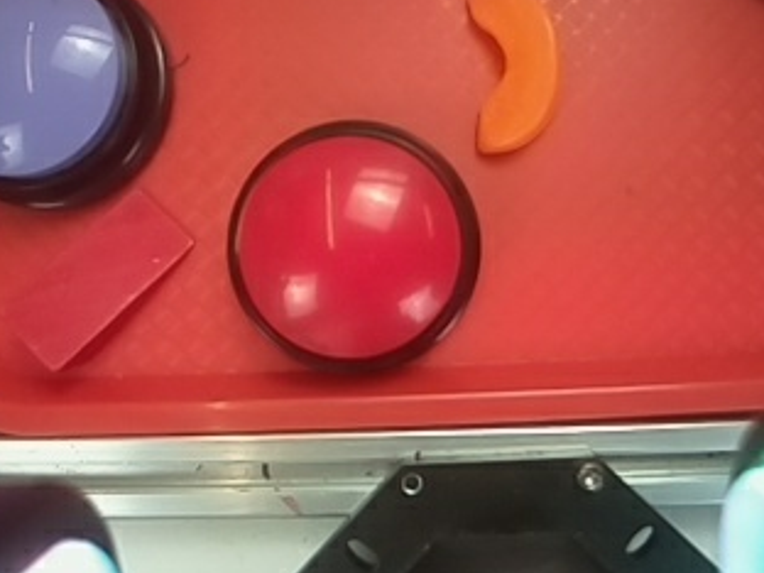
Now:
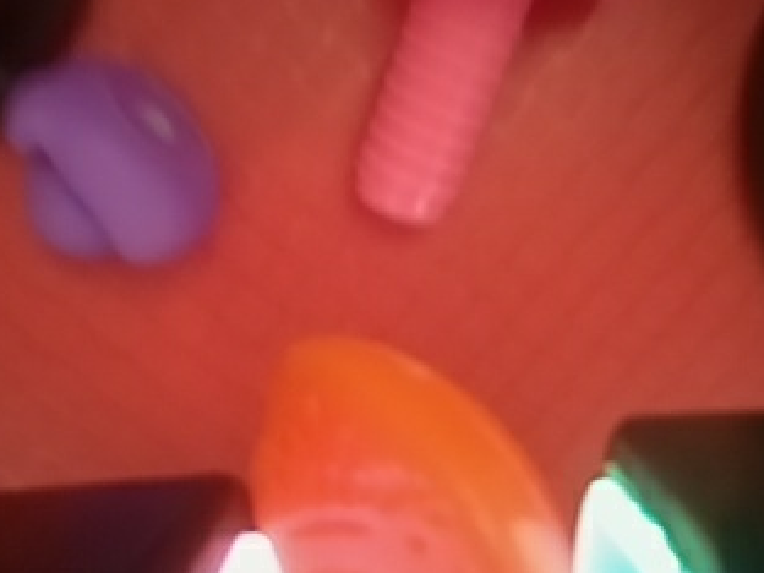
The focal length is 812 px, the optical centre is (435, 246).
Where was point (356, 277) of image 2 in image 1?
out of view
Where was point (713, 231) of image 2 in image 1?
out of view
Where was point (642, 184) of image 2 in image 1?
out of view
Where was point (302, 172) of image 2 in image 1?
out of view
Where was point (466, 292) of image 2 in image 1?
out of view
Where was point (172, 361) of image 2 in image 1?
out of view
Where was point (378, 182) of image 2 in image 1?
out of view
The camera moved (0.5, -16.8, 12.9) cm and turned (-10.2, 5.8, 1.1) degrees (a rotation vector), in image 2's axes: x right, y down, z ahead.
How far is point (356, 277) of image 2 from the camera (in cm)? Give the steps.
Same point in image 1: out of view, so can't triangulate
Depth by eye ~ 14.4 cm
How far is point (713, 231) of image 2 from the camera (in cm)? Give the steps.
Same point in image 1: out of view, so can't triangulate
Depth by eye ~ 15.2 cm
